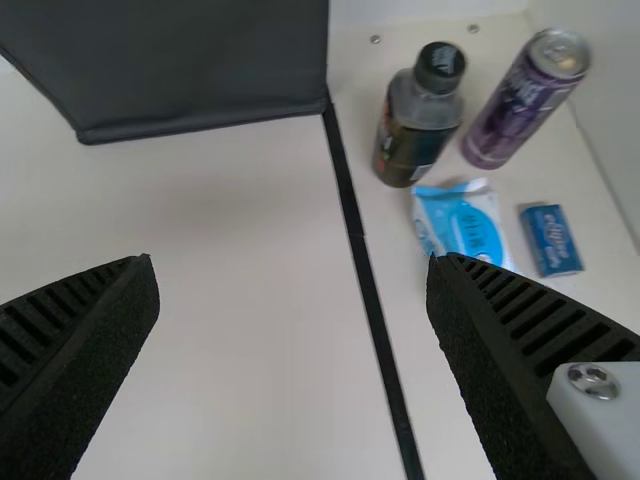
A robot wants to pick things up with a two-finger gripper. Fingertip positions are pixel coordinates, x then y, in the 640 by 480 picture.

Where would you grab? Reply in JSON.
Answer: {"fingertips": [[526, 275], [582, 256]]}

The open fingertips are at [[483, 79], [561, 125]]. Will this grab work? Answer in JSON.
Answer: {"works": false, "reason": "slips"}

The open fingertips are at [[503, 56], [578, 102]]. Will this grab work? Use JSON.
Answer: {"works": true}

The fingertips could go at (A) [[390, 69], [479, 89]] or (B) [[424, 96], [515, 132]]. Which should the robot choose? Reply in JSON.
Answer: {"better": "A", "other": "finger_hits_object"}

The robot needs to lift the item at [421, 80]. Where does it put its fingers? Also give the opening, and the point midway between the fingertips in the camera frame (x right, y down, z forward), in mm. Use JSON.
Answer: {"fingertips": [[392, 63], [479, 99]], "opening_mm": 81, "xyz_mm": [99, -136, 337]}

